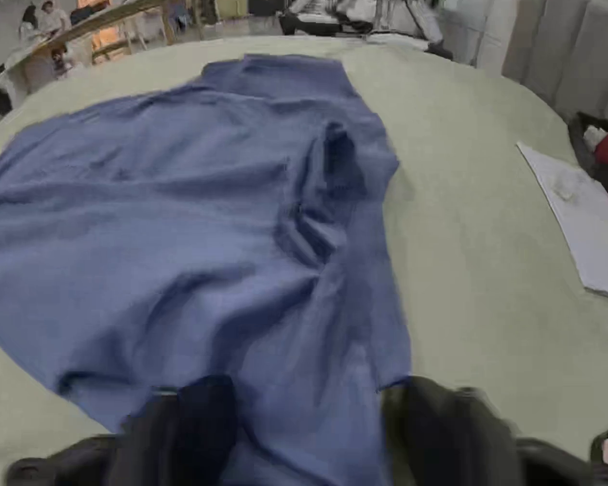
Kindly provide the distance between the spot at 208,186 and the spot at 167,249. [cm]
Around 4.9 centimetres.
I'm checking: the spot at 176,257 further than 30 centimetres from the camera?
No.
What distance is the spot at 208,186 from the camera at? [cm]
Around 16.2 centimetres.
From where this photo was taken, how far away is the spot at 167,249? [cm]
Around 13.3 centimetres.
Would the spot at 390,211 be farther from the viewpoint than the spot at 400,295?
Yes.
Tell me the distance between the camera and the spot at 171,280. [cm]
Around 11.7 centimetres.
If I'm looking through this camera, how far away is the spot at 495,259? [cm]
Around 14.5 centimetres.
